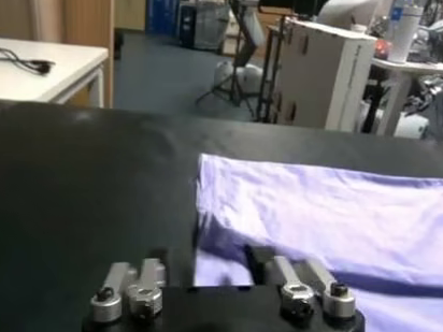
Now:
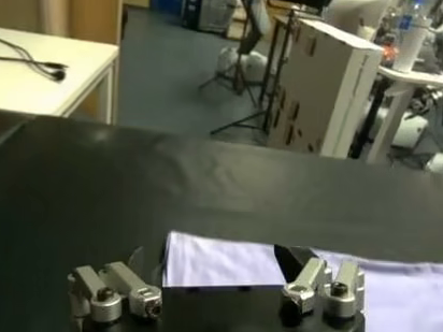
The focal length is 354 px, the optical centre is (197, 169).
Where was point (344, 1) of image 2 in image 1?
[335, 5]
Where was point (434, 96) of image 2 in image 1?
[433, 91]
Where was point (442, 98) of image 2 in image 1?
[441, 93]
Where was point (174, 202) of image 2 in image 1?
[159, 170]
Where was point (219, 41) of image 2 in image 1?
[215, 57]
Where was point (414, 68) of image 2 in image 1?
[409, 59]
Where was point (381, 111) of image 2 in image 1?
[379, 112]
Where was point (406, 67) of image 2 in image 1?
[401, 58]
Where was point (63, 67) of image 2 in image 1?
[49, 63]
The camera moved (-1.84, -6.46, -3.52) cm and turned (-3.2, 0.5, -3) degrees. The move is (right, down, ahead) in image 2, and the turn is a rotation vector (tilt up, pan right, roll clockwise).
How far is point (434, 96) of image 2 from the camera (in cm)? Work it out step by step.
In image 1: (433, 91)
Lens distortion: small
Corrected for the turn = (433, 91) rotated by (3.2, -0.5, 3) degrees = (436, 83)
Parallax in y = 83 − 96 = -13 px
Pixels from centre = 83 − 169 = -86 px
Depth = (focal length × move down − pixels from centre × move ahead) / parallax = (354 × (-6.46) − (-86) × (-3.52)) / (-13) = (-2286.84 − 302.72) / (-13) = -2589.56 / (-13) = 199.2 cm
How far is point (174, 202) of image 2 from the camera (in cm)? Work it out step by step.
In image 1: (159, 170)
Lens distortion: small
Corrected for the turn = (159, 170) rotated by (3.2, -0.5, 3) degrees = (156, 148)
Parallax in y = 148 − 202 = -54 px
Pixels from centre = 148 − 169 = -21 px
Depth = (focal length × move down − pixels from centre × move ahead) / parallax = (354 × (-6.46) − (-21) × (-3.52)) / (-54) = (-2286.84 − 73.92) / (-54) = -2360.76 / (-54) = 43.7 cm
